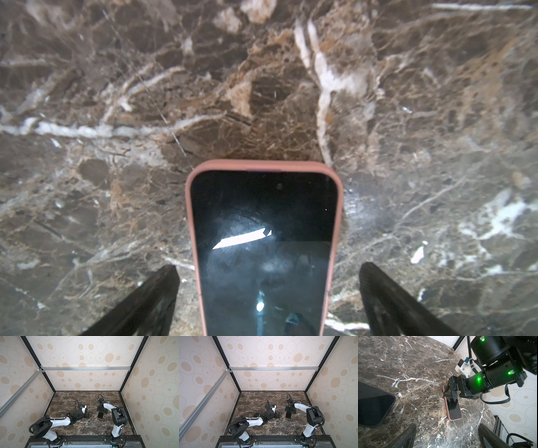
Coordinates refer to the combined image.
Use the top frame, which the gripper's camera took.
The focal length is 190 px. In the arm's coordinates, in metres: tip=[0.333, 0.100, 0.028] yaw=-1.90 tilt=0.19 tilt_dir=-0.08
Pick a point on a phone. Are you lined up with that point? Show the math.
Phone: pixel (263, 247)
Where the gripper would land: (267, 262)
Offset right in the picture ≈ -0.002 m
Offset up in the picture ≈ 0.009 m
Picture right, in the arm's axes = (cos(yaw), sin(yaw)) = (cos(-1.90), sin(-1.90)) = (-0.323, -0.946)
Picture up, in the arm's axes = (-sin(yaw), cos(yaw)) = (0.946, -0.323)
Move = offset right × picture right + offset up × picture up = -0.002 × (-0.323, -0.946) + 0.009 × (0.946, -0.323) = (0.009, -0.001) m
New position = tip + move = (0.333, 0.100) + (0.009, -0.001) = (0.342, 0.099) m
Length of the move = √(0.009² + (-0.001)²) = 0.009 m
Lined up (within 0.02 m)? 0.009 < 0.02, so yes
